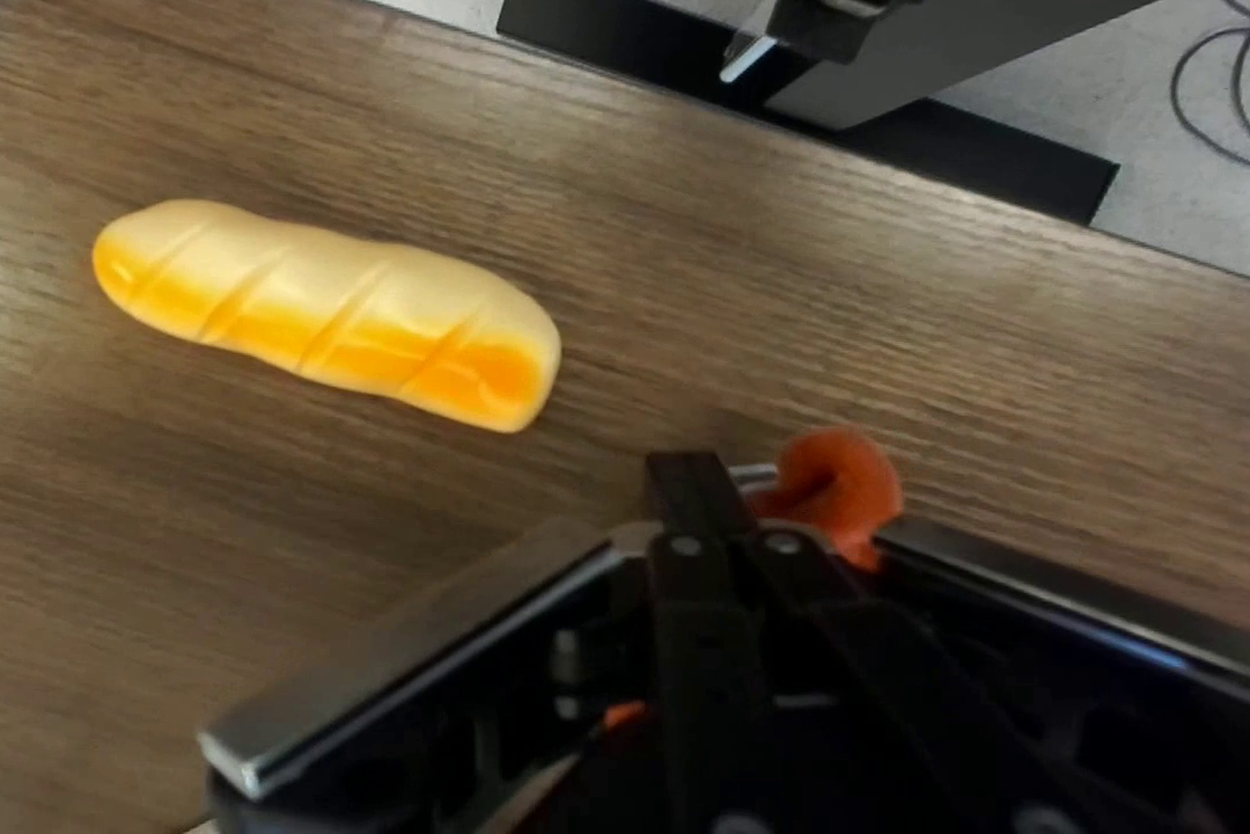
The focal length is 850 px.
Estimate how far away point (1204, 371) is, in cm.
19.7
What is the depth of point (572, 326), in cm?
20.1
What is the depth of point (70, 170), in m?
0.198
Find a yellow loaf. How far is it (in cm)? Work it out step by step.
Pixel: (328, 313)
Edge pixels: (96, 238), (558, 369)
Size in the image = sqrt((558 - 96)^2 + (369 - 238)^2) = 480 px
Physical size ≈ 10.1 cm
Depth = focal length * physical size / size in the image = 850 * 10.1 / 480 = 17.9 cm
